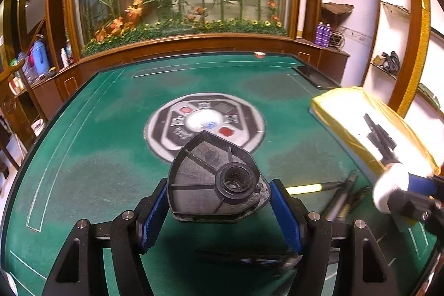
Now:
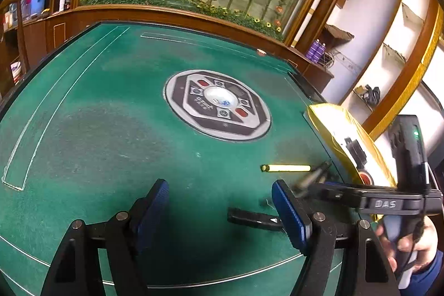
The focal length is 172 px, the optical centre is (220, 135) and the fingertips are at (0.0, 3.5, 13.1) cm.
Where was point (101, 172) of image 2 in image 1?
[90, 216]
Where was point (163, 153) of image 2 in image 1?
[139, 194]
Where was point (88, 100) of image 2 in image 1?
[84, 153]
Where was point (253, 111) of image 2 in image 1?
[241, 126]
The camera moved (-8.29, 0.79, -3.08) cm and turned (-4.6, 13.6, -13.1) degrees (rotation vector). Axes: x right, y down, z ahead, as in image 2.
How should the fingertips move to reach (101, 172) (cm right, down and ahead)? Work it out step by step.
Same point in image 1: (90, 216)
Lens distortion: too large to triangulate
Depth by eye: about 13.8 cm
Right of the camera: about -11.8 cm
Down from the camera: about 3.7 cm
Offset = (right, down, depth) - fingertips = (-11.8, 3.7, 13.8) - (0.0, 3.5, 13.1) = (-11.8, 0.2, 0.7) cm
Would closing now pinch that exact spot? no
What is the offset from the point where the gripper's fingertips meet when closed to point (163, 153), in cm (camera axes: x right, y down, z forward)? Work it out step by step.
Same point in image 1: (139, 194)
Lens distortion: too large to triangulate
Depth by eye: about 18.2 cm
Right of the camera: about -6.2 cm
Down from the camera: about 2.0 cm
Offset = (right, down, depth) - fingertips = (-6.2, 2.0, 18.2) - (0.0, 3.5, 13.1) = (-6.2, -1.5, 5.1) cm
Would closing now pinch that exact spot? no
